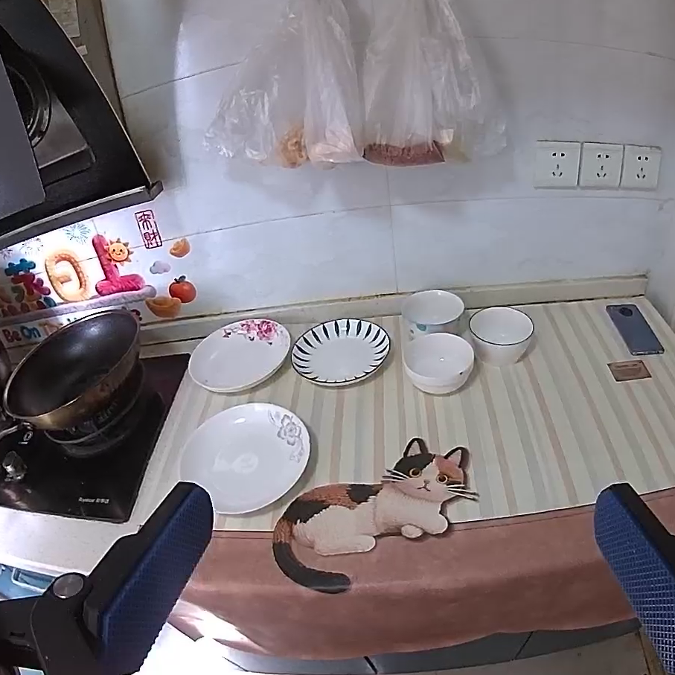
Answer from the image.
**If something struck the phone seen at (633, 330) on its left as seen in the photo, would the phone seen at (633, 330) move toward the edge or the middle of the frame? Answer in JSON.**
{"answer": "the edge"}

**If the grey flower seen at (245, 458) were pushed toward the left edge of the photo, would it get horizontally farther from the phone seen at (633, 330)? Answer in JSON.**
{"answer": "yes"}

